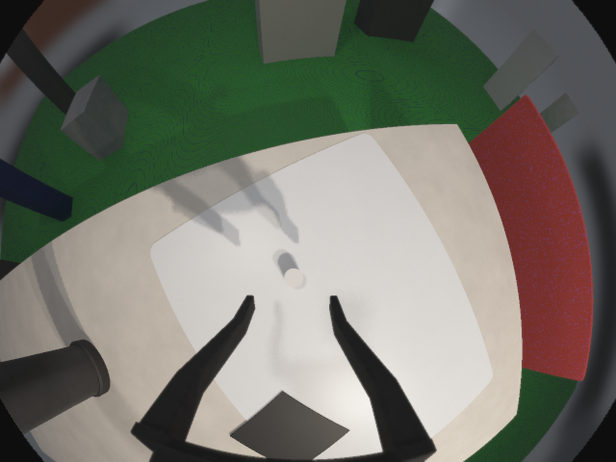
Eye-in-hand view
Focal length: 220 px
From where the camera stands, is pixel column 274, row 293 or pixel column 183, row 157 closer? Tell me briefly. I'd say pixel column 274, row 293.
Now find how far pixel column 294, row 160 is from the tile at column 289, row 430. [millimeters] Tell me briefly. Estimated: 325 millimetres.
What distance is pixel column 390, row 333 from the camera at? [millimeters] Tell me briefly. It's 215 millimetres away.
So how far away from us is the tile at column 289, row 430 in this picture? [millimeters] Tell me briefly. Looks like 179 millimetres.
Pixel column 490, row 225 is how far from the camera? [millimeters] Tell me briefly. 257 millimetres, roughly.
